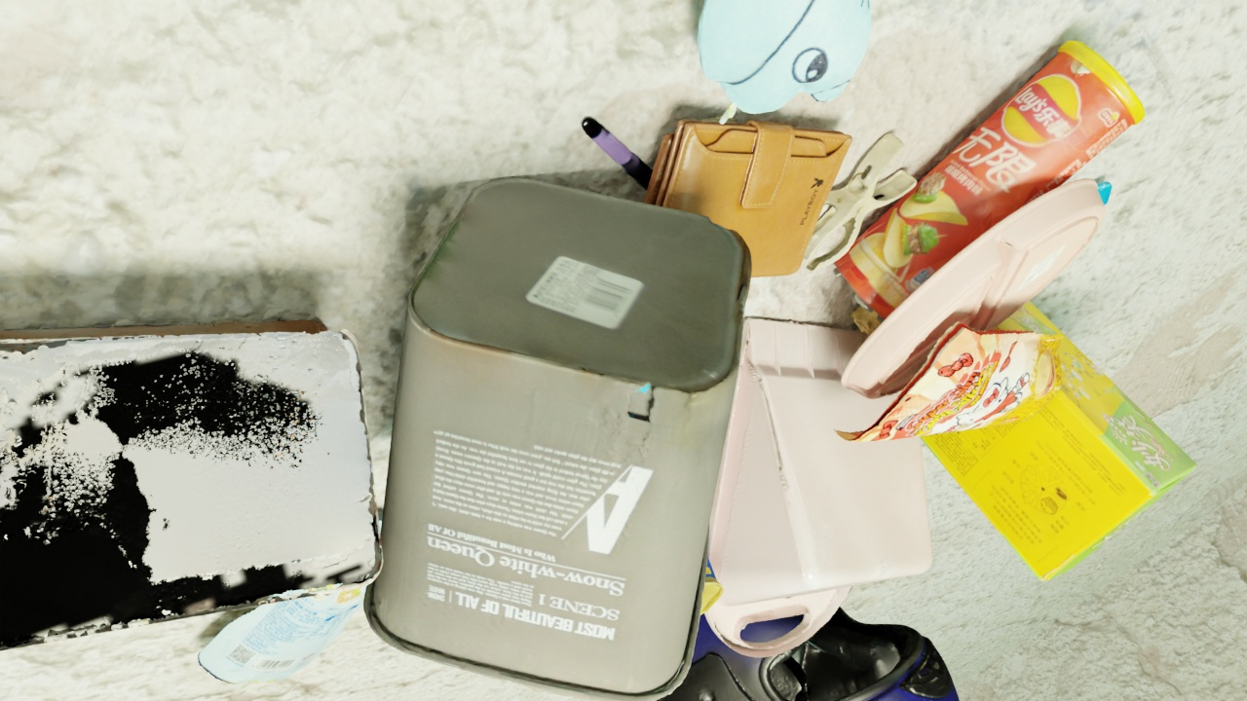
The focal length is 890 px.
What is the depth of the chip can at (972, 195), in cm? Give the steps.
Opposite edges: (850, 286), (1116, 71)
True span across the line of sight ≈ 24.0 cm
Apparent span = √((1116 - 850)² + (286 - 71)²) = 342 px
Depth = focal length · true span / apparent span = 890 · 24.0 / 342 = 62.5 cm
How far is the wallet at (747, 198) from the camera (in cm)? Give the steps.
Opposite edges: (658, 147), (820, 212)
True span across the line of sight ≈ 10.7 cm
Apparent span = √((820 - 658)² + (212 - 147)²) = 175 px
Depth = focal length · true span / apparent span = 890 · 10.7 / 175 = 54.4 cm
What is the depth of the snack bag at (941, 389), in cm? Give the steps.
Opposite edges: (838, 431), (1039, 400)
True span across the line of sight ≈ 15.7 cm
Apparent span = √((1039 - 838)² + (431 - 400)²) = 203 px
Depth = focal length · true span / apparent span = 890 · 15.7 / 203 = 68.8 cm
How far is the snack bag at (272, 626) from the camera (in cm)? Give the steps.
Opposite edges: (203, 669), (367, 582)
True span across the line of sight ≈ 14.5 cm
Apparent span = √((367 - 203)² + (669 - 582)²) = 186 px
Depth = focal length · true span / apparent span = 890 · 14.5 / 186 = 69.4 cm
